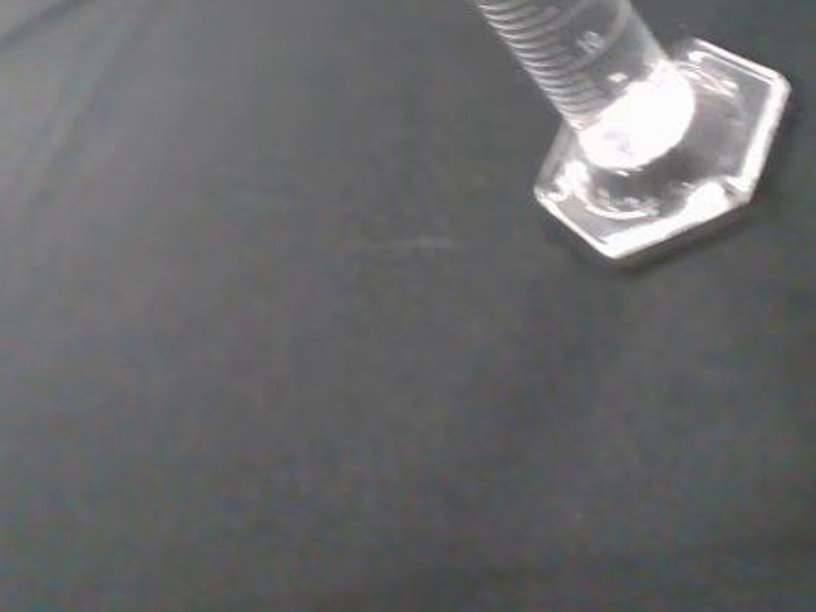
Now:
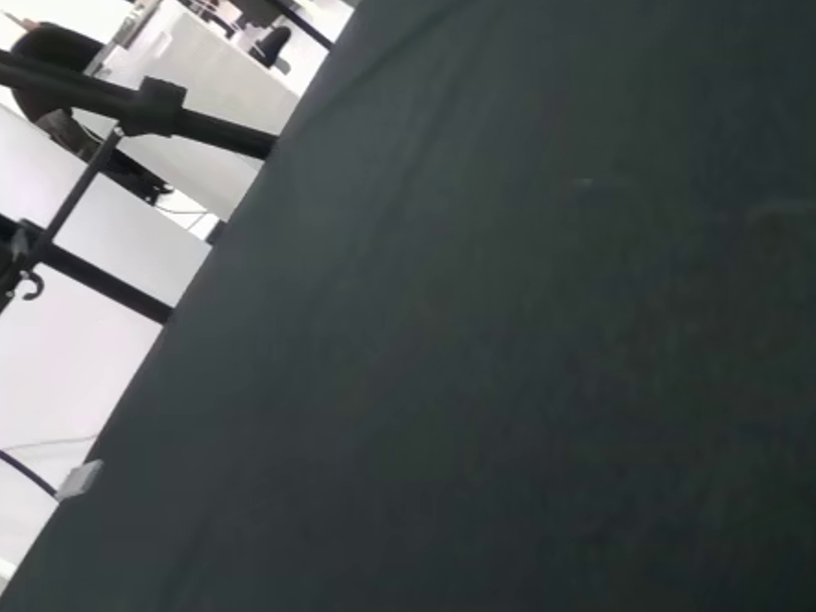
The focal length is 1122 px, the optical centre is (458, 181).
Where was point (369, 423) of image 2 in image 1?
[22, 419]
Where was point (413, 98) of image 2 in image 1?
[59, 81]
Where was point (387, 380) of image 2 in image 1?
[42, 377]
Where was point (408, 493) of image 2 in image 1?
[70, 488]
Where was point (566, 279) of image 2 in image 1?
[231, 289]
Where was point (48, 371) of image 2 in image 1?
out of view
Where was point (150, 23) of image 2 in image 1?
out of view
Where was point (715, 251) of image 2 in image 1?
[369, 276]
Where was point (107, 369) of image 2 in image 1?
out of view
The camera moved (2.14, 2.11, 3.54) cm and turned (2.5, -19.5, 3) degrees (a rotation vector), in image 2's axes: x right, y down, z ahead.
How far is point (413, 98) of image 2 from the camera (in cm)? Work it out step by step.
Same point in image 1: (59, 81)
Lens distortion: small
With the camera's turn undone = (59, 81) rotated by (-2.5, 19.5, -3) degrees = (454, 145)
Disparity in y = 145 − 98 = 47 px
Pixels from centre = 145 − 181 = -36 px
Depth = (focal length × move down − pixels from centre × move ahead) ÷ disparity = (1122 × 2.11 − (-36) × 3.54) ÷ 47 = (2367.42 − (-127.44)) ÷ 47 = 2494.86 ÷ 47 = 53.1 cm
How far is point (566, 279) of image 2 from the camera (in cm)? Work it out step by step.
Same point in image 1: (231, 289)
Lens distortion: small
With the camera's turn undone = (231, 289) rotated by (-2.5, 19.5, -3) degrees = (624, 340)
Disparity in y = 340 − 279 = 61 px
Pixels from centre = 340 − 181 = 159 px
Depth = (focal length × move down − pixels from centre × move ahead) ÷ disparity = (1122 × 2.11 − 159 × 3.54) ÷ 61 = (2367.42 − 562.86) ÷ 61 = 1804.56 ÷ 61 = 29.6 cm
